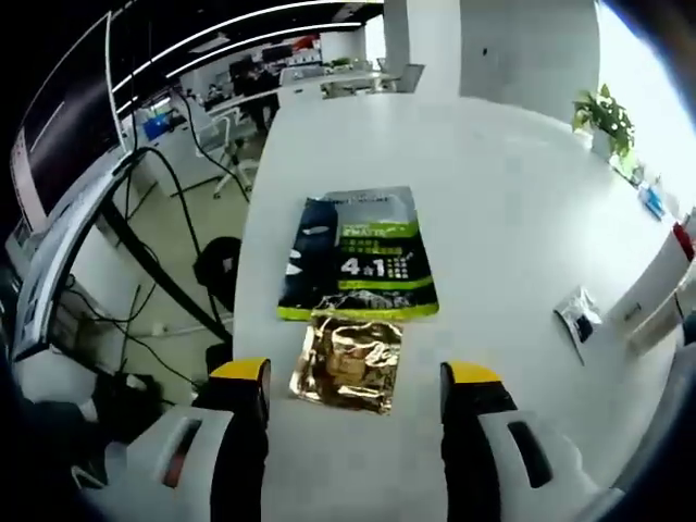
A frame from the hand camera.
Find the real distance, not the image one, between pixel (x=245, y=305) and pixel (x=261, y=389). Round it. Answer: 11 cm.
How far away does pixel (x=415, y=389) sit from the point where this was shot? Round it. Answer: 12 cm.
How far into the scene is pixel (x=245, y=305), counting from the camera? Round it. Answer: 17 cm.
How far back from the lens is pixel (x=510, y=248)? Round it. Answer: 18 cm.
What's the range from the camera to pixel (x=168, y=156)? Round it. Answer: 160 cm.
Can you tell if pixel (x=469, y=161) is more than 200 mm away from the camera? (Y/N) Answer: Y.
